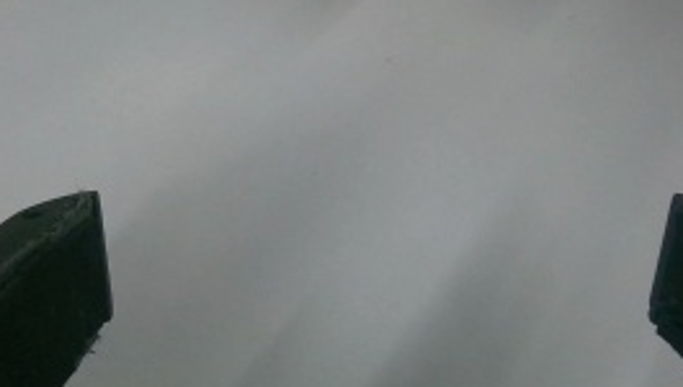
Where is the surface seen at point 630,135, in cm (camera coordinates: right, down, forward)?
(9.4, -1.9, 18.3)

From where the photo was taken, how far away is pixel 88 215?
0.078m

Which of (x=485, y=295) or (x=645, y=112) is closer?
(x=485, y=295)

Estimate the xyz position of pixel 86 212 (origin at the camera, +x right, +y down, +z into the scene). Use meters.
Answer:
(-0.036, 0.003, 0.078)

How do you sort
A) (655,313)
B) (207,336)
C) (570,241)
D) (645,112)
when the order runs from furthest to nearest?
(645,112) > (570,241) > (207,336) > (655,313)

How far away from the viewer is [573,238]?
0.534 ft

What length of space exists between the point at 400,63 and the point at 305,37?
0.114ft

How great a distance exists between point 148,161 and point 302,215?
0.050 m

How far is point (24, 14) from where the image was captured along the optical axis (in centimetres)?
19.1

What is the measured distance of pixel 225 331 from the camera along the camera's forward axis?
0.143 meters

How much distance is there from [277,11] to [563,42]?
0.104 meters

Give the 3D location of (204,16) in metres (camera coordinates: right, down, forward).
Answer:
(-0.049, -0.063, 0.197)

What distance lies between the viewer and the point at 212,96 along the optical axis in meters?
0.179

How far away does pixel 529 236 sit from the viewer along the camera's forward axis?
6.39 inches

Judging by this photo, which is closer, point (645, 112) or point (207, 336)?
point (207, 336)

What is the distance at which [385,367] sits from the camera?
14.2 cm

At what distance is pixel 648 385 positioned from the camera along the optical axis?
144 mm

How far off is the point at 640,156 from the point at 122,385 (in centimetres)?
16.5

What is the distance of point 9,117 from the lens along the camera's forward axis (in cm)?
17.0

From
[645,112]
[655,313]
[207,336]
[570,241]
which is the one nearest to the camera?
[655,313]

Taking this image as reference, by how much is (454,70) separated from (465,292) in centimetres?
7.9

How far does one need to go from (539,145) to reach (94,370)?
0.468ft
